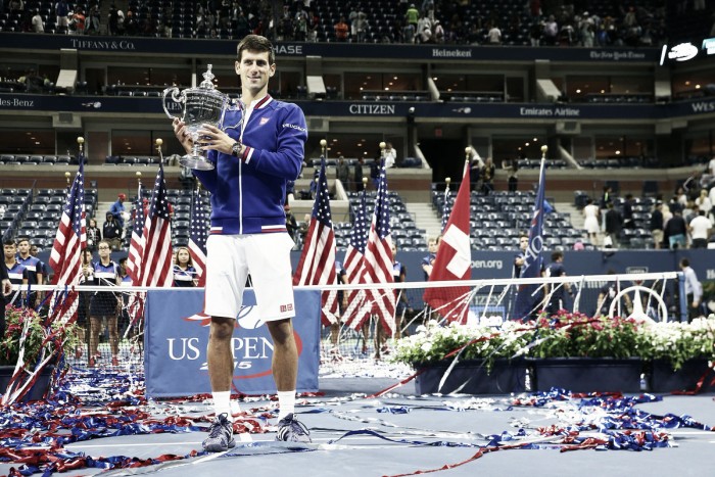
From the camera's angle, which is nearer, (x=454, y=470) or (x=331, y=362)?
(x=454, y=470)

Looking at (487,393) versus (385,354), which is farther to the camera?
(385,354)

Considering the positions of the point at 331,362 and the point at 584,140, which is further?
the point at 584,140

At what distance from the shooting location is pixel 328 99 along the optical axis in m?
35.7

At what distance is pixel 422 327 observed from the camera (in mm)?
8234

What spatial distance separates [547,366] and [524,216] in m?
20.0

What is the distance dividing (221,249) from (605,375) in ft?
15.2

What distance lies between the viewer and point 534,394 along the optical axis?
25.6 feet

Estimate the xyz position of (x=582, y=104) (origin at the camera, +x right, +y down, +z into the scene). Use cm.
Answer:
(965, -573, 3678)

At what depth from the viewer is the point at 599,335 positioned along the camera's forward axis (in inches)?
318

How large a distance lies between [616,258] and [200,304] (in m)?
18.2

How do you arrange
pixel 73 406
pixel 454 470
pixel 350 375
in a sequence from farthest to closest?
pixel 350 375 > pixel 73 406 > pixel 454 470

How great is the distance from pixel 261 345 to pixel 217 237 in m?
3.46

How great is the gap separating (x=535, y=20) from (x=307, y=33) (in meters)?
11.0

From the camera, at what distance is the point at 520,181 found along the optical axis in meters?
34.6

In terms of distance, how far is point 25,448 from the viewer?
459 centimetres

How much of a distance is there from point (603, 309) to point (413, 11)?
25754 mm

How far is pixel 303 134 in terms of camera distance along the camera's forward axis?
5.05 m

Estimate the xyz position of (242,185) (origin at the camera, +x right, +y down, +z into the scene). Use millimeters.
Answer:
(-657, -304, 4906)

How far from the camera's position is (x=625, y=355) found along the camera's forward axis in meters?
8.15

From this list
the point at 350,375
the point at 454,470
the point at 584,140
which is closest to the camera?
the point at 454,470

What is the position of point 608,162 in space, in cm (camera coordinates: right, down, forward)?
(1062, -320, 3634)

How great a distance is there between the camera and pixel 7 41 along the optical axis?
114ft
